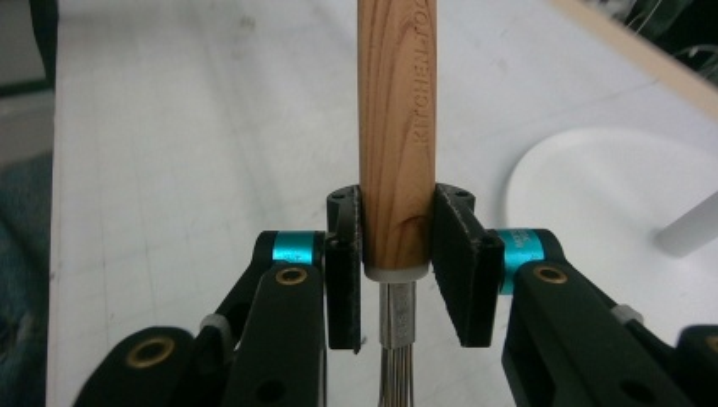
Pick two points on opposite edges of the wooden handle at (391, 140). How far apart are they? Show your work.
Real size ≈ 1.8 cm
Endpoints: (361, 140), (434, 140)
Apparent size = 434 - 361 = 73 px
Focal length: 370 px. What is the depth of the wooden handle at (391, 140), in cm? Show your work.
Distance = focal length × real size / apparent size = 370 × 1.8 / 73 = 9.1 cm
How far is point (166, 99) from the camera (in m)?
0.297
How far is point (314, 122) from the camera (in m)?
0.290
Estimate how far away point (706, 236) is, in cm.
20.5
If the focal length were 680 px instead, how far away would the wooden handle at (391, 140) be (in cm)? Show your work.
Distance = focal length × real size / apparent size = 680 × 1.8 / 73 = 16.8 cm
